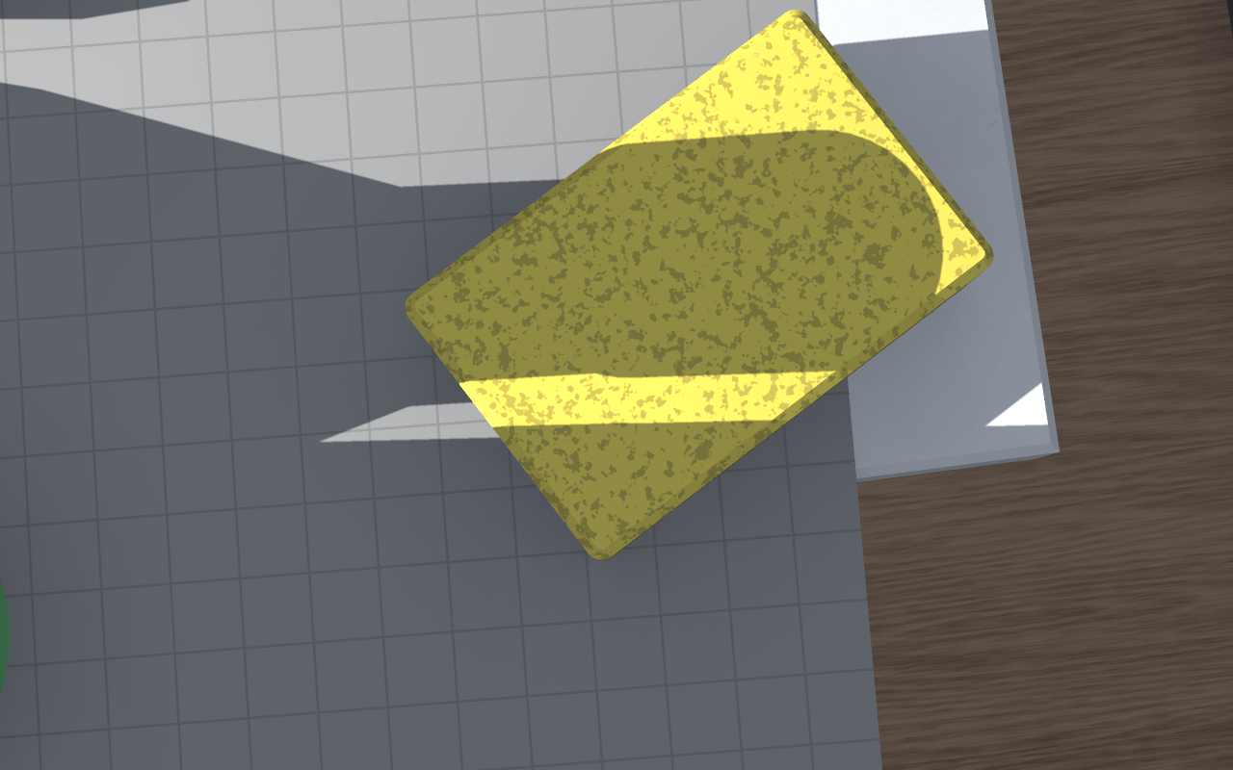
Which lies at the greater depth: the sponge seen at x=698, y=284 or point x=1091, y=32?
Farther: point x=1091, y=32
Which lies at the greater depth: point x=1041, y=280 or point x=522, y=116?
Farther: point x=1041, y=280
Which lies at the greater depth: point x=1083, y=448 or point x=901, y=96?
Farther: point x=1083, y=448
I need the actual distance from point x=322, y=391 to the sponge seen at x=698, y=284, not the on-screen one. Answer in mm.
Straight line: 84 millimeters.
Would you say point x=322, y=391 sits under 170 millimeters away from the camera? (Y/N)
N
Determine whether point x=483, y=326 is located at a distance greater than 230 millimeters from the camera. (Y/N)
Y
